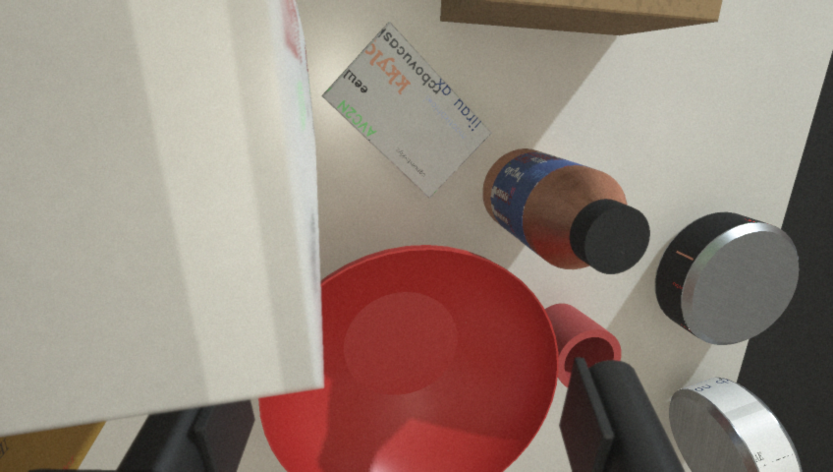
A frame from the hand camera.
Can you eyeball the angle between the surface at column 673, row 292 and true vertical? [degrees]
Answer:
0 degrees.
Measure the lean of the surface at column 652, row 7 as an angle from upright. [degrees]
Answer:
90 degrees.
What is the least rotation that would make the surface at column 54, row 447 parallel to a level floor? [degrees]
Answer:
90 degrees.
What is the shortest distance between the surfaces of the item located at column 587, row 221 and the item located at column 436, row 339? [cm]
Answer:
1.6 cm.
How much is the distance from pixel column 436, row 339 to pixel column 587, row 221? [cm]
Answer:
14.7 cm.
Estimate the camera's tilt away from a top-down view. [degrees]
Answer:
21 degrees.
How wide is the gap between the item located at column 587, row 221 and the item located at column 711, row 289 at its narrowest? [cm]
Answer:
8.7 cm.
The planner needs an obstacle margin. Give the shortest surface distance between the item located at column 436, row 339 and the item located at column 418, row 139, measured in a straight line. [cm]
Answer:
3.1 cm.
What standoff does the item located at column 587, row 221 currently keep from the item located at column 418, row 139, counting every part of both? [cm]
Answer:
1.7 cm.
